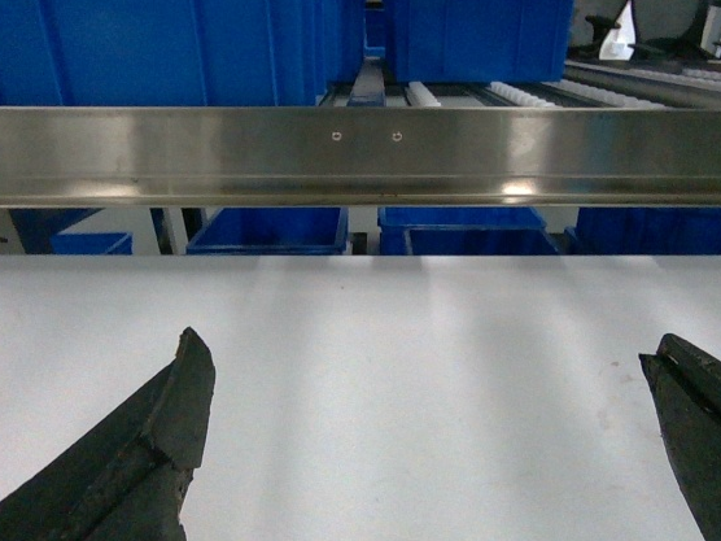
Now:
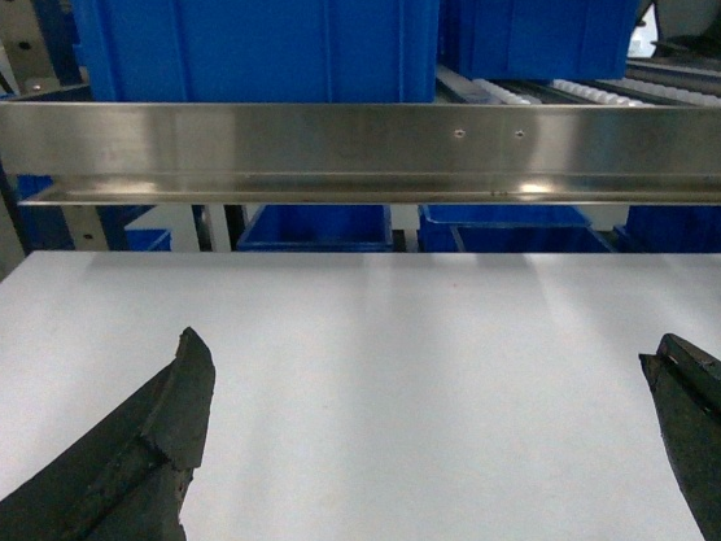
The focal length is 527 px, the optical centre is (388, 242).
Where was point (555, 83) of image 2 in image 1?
[492, 86]
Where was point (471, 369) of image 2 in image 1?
[337, 370]
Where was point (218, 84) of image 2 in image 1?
[96, 88]
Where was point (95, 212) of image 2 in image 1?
[8, 215]
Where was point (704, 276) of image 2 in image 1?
[601, 278]
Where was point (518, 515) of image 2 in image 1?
[339, 517]
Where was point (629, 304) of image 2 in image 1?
[516, 306]
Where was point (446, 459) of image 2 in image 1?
[285, 461]
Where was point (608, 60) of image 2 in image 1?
[545, 62]
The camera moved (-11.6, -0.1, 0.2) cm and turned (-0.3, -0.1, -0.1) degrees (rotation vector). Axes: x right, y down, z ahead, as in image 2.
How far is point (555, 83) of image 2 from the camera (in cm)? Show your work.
Same point in image 1: (492, 86)
Lens distortion: small
With the camera's turn undone = (492, 86) rotated by (0.3, 0.1, 0.1) degrees = (493, 83)
Shift in x = 493 - 555 = -62 px
Pixels from centre = 493 - 388 = 105 px
Depth = (focal length * move right - pixels from centre * move ahead) / shift = (527 * (-11.6) - 105 * 0.2) / (-62) = (-6113.2 - 21) / (-62) = -6134.2 / (-62) = 98.9 cm
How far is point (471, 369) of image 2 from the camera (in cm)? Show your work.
Same point in image 1: (337, 370)
Lens distortion: small
With the camera's turn undone = (337, 370) rotated by (0.3, 0.1, 0.1) degrees = (338, 367)
Shift in x = 338 - 471 = -133 px
Pixels from centre = 338 - 388 = -50 px
Depth = (focal length * move right - pixels from centre * move ahead) / shift = (527 * (-11.6) - (-50) * 0.2) / (-133) = (-6113.2 - (-10)) / (-133) = -6103.2 / (-133) = 45.9 cm
